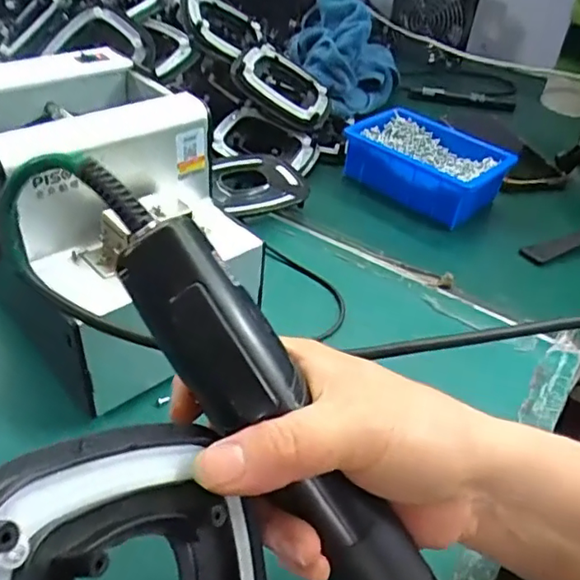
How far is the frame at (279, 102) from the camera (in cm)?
61.9
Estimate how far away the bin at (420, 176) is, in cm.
57.8
